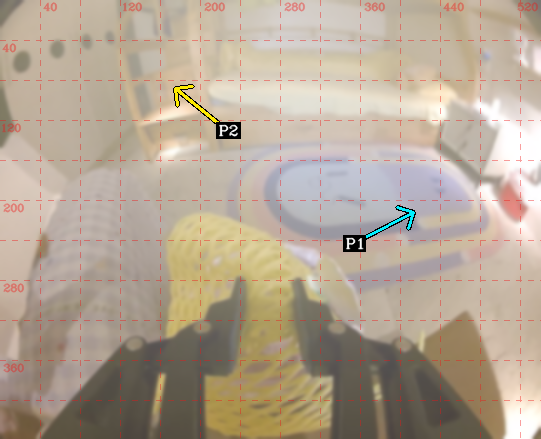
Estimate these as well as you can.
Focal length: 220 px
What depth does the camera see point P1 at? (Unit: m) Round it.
Around 0.80 m
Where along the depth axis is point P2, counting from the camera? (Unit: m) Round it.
Around 1.24 m
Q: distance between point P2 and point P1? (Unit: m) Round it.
Around 1.57 m
